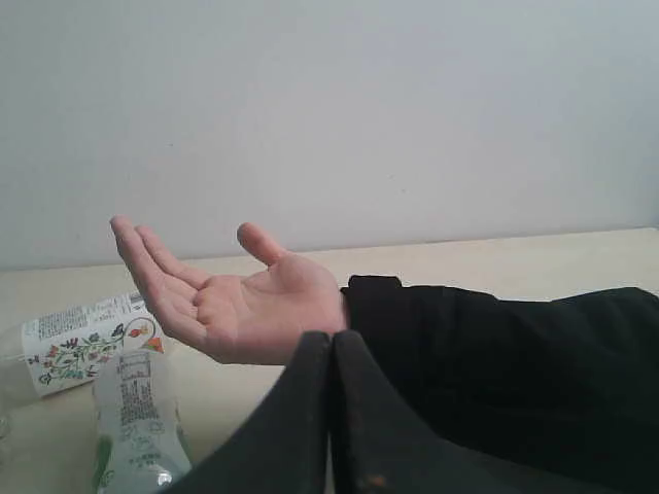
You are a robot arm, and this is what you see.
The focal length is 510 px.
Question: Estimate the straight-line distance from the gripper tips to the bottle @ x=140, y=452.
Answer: approx 0.246 metres

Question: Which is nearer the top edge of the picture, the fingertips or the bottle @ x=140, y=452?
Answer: the fingertips

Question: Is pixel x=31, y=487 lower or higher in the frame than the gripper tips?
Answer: lower

